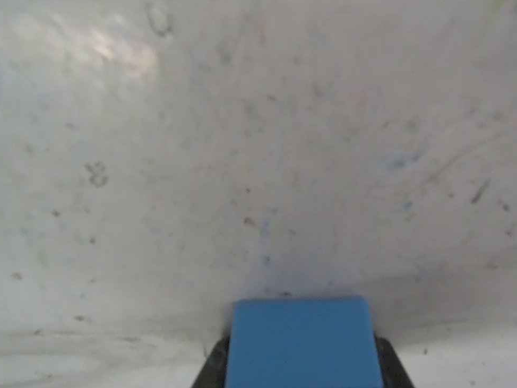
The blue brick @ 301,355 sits 2 centimetres from the gripper's fingertips.
